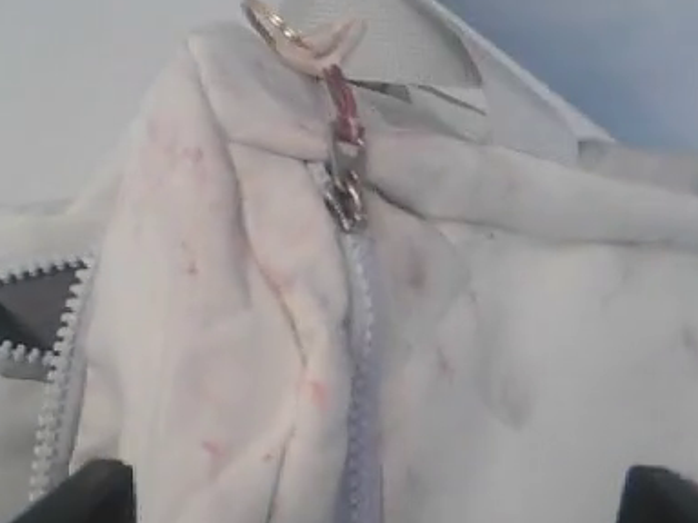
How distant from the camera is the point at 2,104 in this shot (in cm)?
28.1

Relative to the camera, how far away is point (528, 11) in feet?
1.680

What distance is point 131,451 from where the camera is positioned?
21.5 centimetres

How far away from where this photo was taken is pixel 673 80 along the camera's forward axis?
56.7 centimetres

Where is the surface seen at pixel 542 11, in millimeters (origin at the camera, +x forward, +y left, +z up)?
(511, -110, 142)

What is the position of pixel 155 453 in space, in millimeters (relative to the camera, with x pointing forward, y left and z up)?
(208, 45, -45)

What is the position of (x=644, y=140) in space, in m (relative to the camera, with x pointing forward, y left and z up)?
(0.641, -0.212, 0.087)

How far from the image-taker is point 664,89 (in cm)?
57.7

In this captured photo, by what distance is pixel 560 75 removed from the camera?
1.867 feet

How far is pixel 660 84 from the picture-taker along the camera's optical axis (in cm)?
57.3

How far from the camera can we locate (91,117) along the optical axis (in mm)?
302

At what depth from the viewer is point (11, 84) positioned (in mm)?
284
